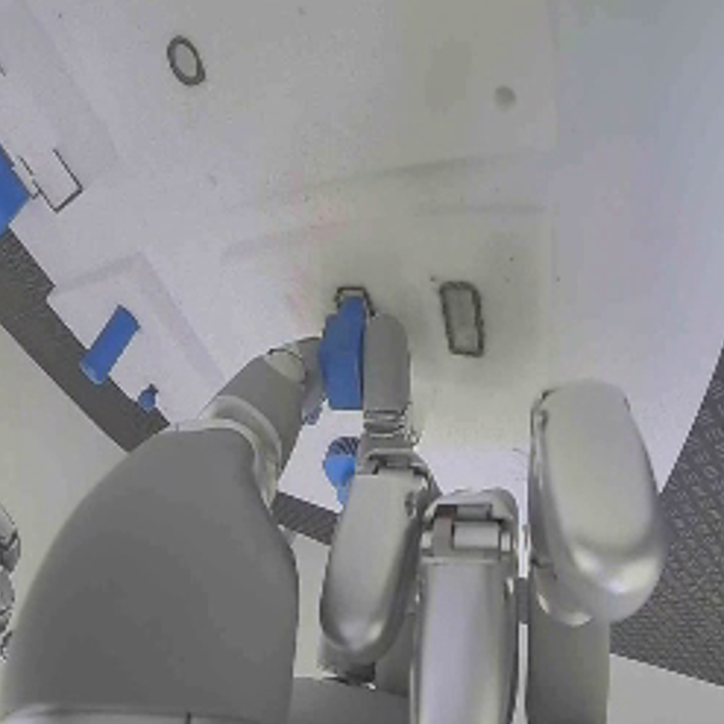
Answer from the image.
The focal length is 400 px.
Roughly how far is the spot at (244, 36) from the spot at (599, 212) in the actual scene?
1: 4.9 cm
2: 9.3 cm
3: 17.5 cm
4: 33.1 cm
2
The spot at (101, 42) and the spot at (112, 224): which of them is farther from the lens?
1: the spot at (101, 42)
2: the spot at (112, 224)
2
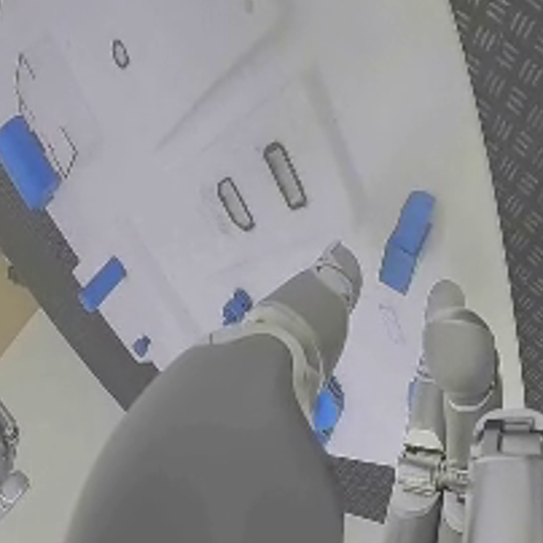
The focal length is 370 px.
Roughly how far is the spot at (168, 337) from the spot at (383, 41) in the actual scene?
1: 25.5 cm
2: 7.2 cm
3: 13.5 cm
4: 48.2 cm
1
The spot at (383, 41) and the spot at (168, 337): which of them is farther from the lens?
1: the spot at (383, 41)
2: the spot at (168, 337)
2
